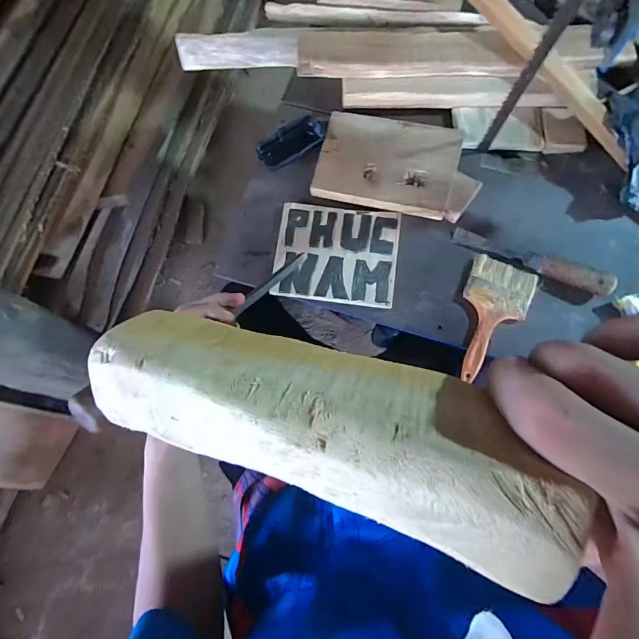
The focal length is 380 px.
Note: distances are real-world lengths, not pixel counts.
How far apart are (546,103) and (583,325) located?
36.1 cm

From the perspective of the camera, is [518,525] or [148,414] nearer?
[518,525]

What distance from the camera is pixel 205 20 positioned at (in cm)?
132.0

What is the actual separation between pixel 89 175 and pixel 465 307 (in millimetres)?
1140

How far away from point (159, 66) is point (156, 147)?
0.855 feet

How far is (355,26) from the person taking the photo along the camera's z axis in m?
0.641

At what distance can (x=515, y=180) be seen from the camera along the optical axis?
603 mm

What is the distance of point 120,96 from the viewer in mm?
1149

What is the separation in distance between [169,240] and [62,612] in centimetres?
117.6

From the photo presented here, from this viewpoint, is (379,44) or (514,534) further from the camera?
(379,44)

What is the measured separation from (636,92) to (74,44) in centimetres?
135.8

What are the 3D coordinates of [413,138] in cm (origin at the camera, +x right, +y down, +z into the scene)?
(14.3, -27.7, 57.8)

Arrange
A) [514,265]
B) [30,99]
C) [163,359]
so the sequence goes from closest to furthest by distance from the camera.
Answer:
[163,359], [514,265], [30,99]

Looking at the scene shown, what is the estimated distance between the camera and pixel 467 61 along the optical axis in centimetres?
59.8

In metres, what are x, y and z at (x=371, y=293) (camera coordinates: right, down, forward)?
(0.075, -0.037, 0.549)

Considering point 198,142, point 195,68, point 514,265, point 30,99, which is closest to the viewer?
point 514,265

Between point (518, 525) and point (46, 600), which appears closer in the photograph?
point (518, 525)

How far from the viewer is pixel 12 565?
1128 millimetres

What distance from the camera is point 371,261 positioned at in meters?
0.561

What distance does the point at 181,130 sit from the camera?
127.0cm

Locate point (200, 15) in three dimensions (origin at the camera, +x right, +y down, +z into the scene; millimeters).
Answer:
(-413, -1054, 1309)

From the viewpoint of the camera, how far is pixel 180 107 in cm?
125.0

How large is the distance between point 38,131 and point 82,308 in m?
0.505
